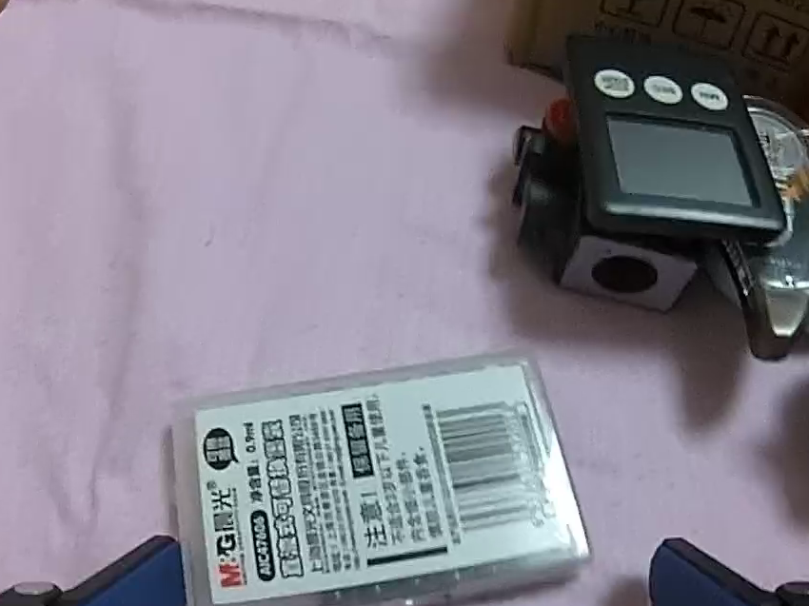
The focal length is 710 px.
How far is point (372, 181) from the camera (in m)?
0.204
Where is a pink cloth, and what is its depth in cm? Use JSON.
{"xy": [143, 165], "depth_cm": 20.3}
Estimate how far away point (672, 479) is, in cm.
16.8
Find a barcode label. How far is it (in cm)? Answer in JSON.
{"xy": [380, 488], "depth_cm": 15.3}
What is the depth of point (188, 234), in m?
0.191
